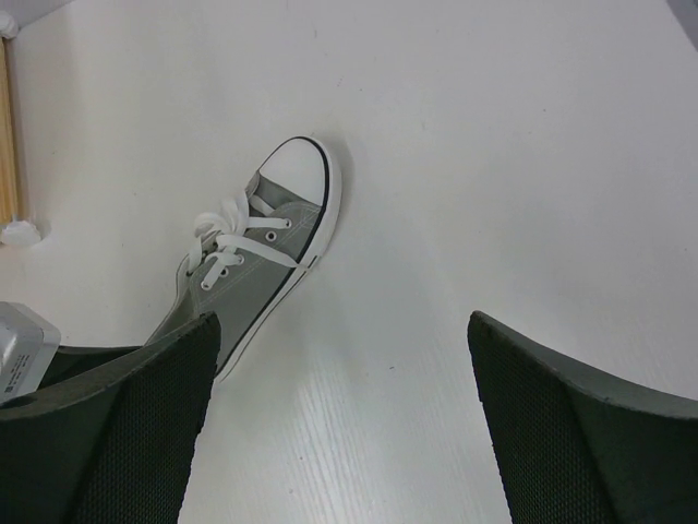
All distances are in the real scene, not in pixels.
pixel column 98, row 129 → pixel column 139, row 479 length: 50.9 cm
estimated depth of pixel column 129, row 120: 48.1 cm
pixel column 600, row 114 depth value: 35.4 cm
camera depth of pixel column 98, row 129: 49.1 cm
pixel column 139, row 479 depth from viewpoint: 9.2 cm
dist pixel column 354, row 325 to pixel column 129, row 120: 35.2 cm
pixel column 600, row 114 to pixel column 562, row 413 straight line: 35.5 cm
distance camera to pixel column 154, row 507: 9.9 cm
